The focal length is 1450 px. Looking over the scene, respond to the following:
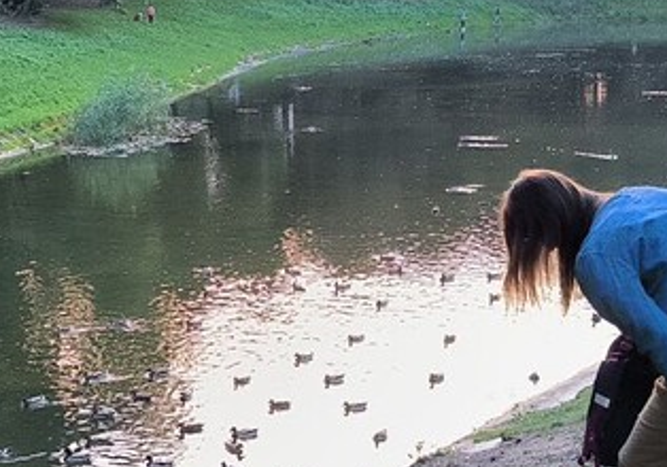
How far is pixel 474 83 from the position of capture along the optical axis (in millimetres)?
55204

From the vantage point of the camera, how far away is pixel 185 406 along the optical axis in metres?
19.1

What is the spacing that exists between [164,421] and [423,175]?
18.8 meters

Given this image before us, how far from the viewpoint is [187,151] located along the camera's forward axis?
40.2 meters

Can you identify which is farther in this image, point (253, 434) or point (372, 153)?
point (372, 153)

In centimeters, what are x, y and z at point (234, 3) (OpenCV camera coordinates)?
(-479, -1116, 6996)

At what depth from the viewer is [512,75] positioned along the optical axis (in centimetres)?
5799

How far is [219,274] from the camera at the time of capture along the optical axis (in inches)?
1034

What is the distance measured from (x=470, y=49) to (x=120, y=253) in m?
42.7

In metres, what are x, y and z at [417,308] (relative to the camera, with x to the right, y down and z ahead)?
(1.39, 1.25, 24.04)

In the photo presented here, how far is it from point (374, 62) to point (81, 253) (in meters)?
36.5

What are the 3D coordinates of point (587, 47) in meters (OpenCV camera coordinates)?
(12.14, -8.90, 69.79)

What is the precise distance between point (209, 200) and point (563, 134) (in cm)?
1335

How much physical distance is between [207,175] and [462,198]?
705 cm

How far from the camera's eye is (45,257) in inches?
1095

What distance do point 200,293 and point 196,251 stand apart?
3491 mm

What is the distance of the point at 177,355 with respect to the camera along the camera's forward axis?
70.0 ft

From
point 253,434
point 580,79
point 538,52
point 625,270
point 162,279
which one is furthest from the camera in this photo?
point 538,52

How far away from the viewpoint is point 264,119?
4635 cm

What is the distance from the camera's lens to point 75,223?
3076 cm

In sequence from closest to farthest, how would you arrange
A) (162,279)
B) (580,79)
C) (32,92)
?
(162,279) → (32,92) → (580,79)

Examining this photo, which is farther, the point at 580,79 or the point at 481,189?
the point at 580,79
